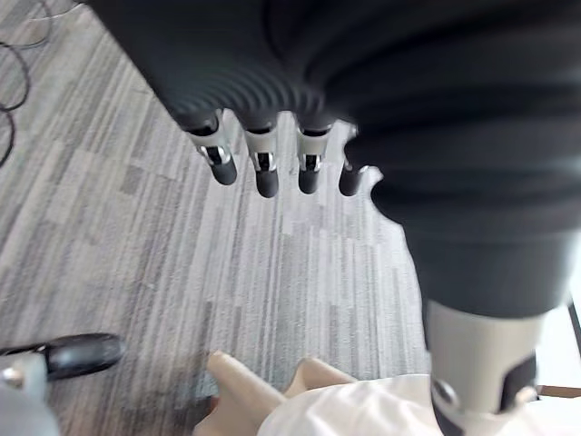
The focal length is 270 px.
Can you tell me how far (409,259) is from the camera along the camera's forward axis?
3.153 feet

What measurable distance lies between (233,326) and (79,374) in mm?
265

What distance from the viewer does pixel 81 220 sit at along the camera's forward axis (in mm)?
520

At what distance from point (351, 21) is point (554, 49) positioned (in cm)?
2.7

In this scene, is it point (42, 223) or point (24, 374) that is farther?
point (42, 223)

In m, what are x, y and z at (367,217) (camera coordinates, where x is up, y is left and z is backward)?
(0.031, -0.237, -0.922)

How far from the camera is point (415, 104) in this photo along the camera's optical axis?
1.68 inches

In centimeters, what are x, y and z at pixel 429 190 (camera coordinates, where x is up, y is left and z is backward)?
(0.6, -2.3, -4.8)

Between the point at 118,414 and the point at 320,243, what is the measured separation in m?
0.562

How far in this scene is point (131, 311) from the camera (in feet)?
1.691

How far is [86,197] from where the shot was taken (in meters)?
0.535

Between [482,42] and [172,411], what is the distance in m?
0.644

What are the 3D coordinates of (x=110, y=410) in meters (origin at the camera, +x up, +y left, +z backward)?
(-0.310, 0.316, -0.461)

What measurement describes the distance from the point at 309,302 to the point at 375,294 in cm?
24.3

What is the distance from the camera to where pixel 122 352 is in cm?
48.5

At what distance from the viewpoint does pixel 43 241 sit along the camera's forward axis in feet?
1.575

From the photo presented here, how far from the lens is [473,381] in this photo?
0.063 metres

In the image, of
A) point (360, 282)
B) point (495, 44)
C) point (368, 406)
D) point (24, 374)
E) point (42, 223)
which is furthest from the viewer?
point (360, 282)

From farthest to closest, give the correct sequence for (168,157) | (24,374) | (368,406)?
1. (168,157)
2. (24,374)
3. (368,406)

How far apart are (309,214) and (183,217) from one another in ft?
1.130

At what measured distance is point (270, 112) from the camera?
77 millimetres

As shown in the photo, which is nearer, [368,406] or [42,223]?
[368,406]

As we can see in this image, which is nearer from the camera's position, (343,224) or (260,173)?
(260,173)
